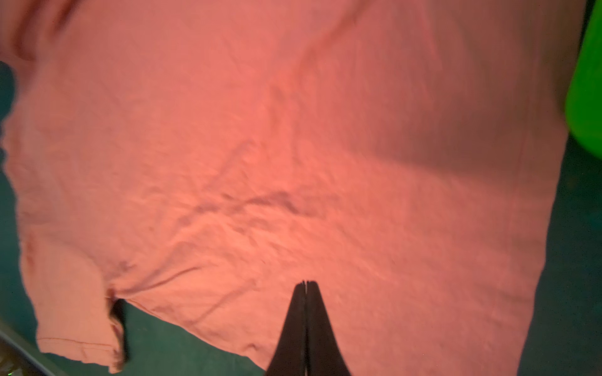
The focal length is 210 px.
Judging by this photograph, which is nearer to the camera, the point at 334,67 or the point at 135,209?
the point at 334,67

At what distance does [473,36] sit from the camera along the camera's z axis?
144mm

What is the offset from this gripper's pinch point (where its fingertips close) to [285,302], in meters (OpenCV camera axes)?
(-0.016, 0.062, 0.108)

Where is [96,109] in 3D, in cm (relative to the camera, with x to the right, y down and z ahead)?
(-25.8, -7.8, 26.3)

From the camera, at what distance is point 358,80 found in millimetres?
168

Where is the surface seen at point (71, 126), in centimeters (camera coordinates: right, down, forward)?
(-30.7, -6.2, 28.0)

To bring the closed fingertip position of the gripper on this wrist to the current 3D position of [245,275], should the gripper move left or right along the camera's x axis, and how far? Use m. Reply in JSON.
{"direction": "left", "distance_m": 0.056}

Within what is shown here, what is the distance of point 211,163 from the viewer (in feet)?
0.714

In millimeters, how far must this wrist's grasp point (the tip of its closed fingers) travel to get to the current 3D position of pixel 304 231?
97

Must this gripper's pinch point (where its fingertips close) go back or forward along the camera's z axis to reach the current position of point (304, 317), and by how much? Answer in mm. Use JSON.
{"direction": "back", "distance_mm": 23}

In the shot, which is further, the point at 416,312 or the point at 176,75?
the point at 176,75

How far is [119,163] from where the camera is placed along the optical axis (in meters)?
0.259

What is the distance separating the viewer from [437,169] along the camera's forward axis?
156 millimetres

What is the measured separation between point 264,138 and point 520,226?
0.203 metres

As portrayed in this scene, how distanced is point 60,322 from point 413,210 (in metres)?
0.510

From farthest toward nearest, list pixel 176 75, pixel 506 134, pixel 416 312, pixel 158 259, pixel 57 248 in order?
pixel 57 248, pixel 158 259, pixel 176 75, pixel 416 312, pixel 506 134

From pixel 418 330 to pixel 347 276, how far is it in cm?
6.4

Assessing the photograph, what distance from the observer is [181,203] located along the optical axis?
234 mm

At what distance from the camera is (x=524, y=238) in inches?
5.66

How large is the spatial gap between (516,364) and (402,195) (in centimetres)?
13.4

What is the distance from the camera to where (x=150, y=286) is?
25.6 centimetres

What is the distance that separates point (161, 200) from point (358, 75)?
0.791 ft

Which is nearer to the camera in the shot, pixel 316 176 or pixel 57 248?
pixel 316 176

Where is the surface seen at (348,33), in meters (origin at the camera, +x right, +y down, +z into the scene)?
(0.036, -0.107, 0.169)

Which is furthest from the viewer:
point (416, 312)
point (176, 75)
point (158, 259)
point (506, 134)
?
point (158, 259)

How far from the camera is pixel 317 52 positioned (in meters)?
0.176

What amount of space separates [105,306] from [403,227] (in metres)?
0.383
